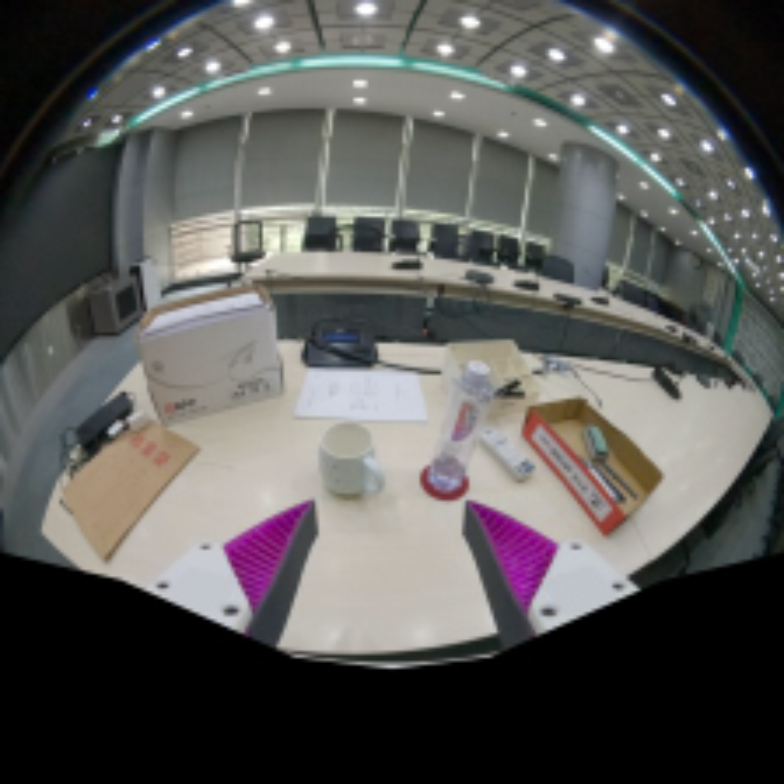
**Question:** After a pan to centre the white box at column 211, row 351 that stops halfway, on which side of centre does the white box at column 211, row 351 remain, right or left?
**Answer:** left

**Question:** Which way should the white box at column 211, row 351 slide to get farther from the centre of the photo, left or right?
**Answer:** left

